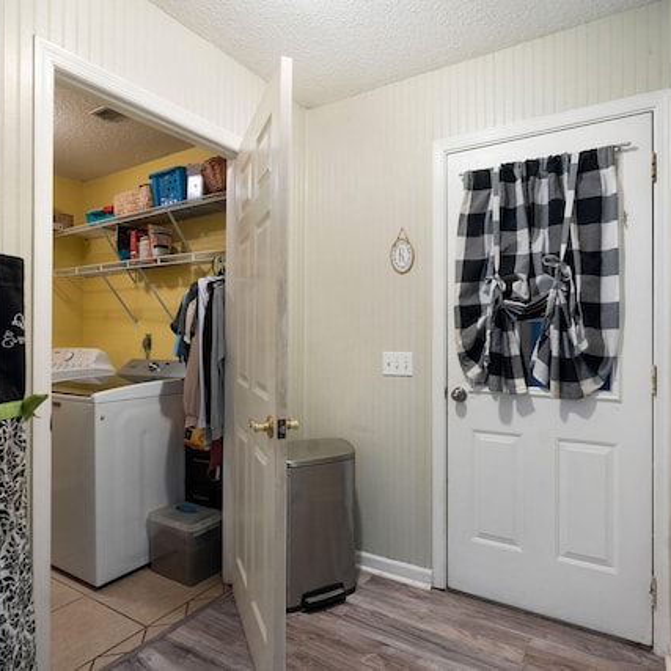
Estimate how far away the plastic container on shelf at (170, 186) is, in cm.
279.9
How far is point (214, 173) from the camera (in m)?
2.650
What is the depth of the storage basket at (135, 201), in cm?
297.5
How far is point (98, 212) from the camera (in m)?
3.256
